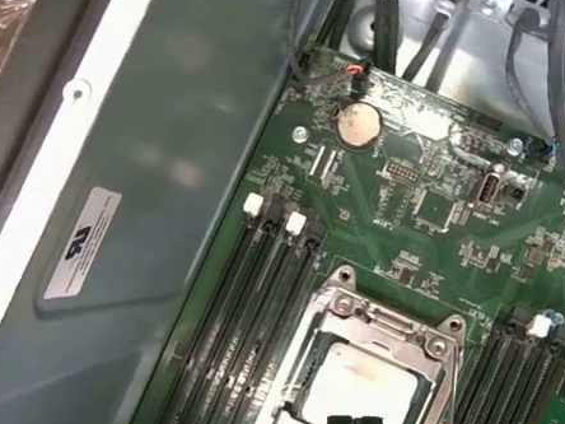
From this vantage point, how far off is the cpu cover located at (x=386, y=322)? It's 22.2 cm away.
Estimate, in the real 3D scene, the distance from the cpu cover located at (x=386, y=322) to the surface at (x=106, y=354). 11.6 cm or so.
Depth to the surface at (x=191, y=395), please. Roughly 23.1 cm from the viewpoint.
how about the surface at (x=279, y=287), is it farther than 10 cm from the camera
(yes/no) Yes.
